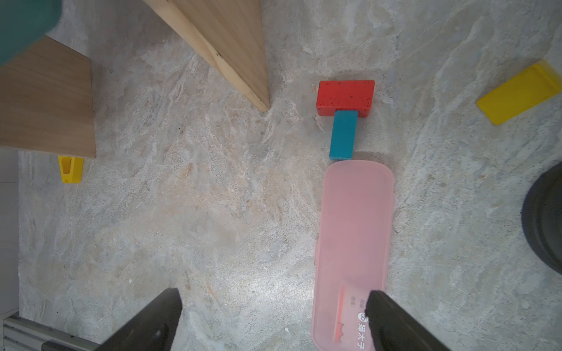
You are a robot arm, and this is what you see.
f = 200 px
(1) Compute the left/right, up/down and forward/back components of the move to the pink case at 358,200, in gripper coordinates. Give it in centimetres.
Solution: right: 9.9, down: 3.3, forward: 13.9
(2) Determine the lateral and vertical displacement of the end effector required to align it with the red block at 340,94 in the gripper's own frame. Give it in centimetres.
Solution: right: 7.3, up: 7.3
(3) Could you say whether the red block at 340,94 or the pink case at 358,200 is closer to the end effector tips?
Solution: pink case
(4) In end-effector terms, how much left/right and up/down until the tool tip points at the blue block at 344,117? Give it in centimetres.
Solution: right: 7.8, up: 5.1
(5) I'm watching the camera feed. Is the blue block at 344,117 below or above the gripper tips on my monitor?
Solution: above
